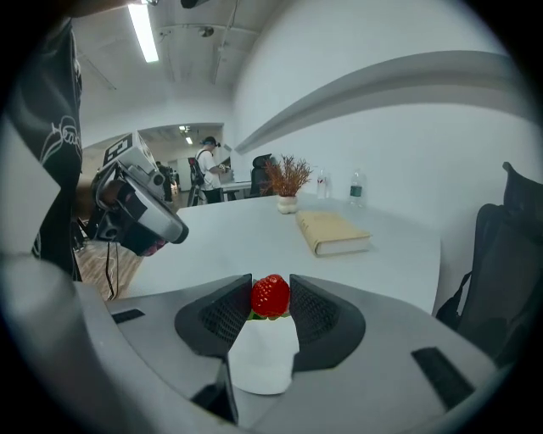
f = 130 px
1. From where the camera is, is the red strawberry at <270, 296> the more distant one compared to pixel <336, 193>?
No
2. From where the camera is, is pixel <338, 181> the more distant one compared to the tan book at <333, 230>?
Yes
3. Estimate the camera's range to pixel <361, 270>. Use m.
Estimated at 0.224 metres.
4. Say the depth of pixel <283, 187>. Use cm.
It's roughly 54.7 centimetres from the lens.
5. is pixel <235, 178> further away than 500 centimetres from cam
No
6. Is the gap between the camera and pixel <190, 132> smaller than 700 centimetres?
Yes
